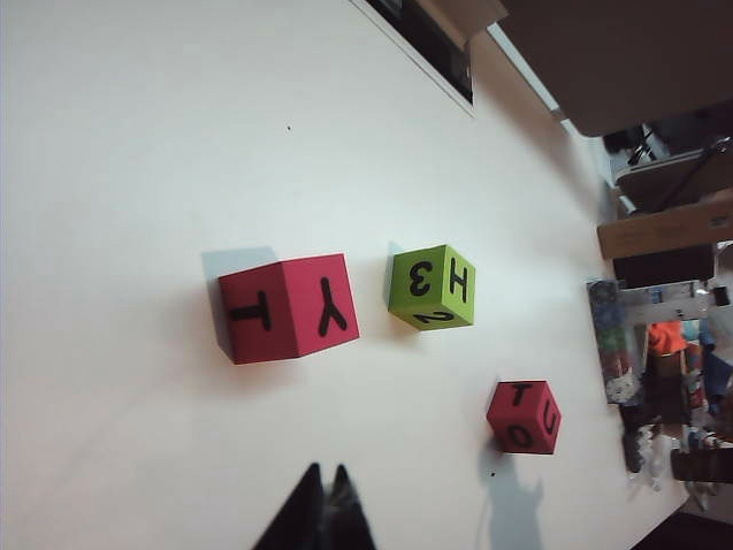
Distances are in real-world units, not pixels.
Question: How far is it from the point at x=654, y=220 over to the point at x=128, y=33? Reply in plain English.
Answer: Straight-line distance, the point at x=654, y=220 to the point at x=128, y=33: 93.5 cm.

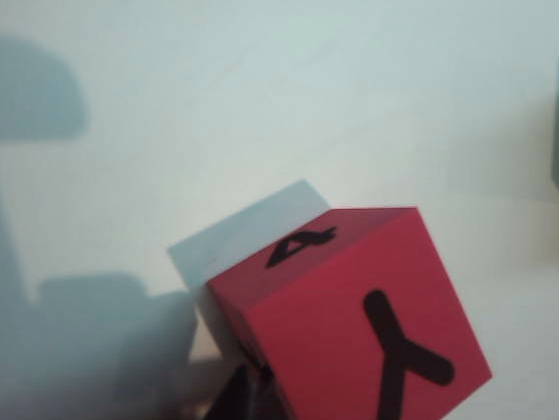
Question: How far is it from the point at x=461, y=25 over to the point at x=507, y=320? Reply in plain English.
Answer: Straight-line distance, the point at x=461, y=25 to the point at x=507, y=320: 11.7 cm.

